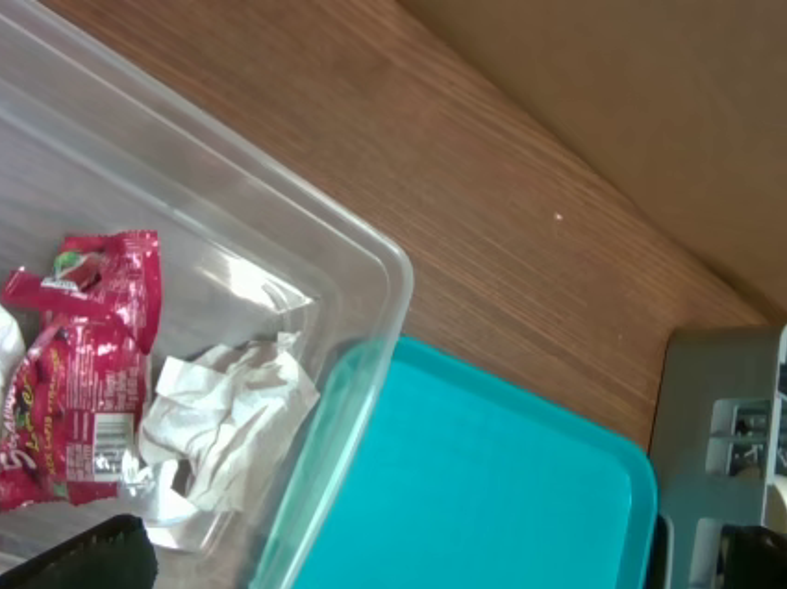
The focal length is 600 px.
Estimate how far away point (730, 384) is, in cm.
48.5
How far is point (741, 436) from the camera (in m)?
0.460
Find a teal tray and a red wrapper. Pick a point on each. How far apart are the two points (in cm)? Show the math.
Teal tray: pixel (473, 567), depth ~ 41.1 cm
Red wrapper: pixel (74, 404), depth ~ 28.5 cm
Offset across the image ~ 23.3 cm
Depth offset = 41.1 - 28.5 = 12.6 cm
Straight-line distance = sqrt(offset across the image**2 + depth offset**2) = sqrt(23.3**2 + 12.6**2) = 26.5 cm
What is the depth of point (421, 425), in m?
0.403
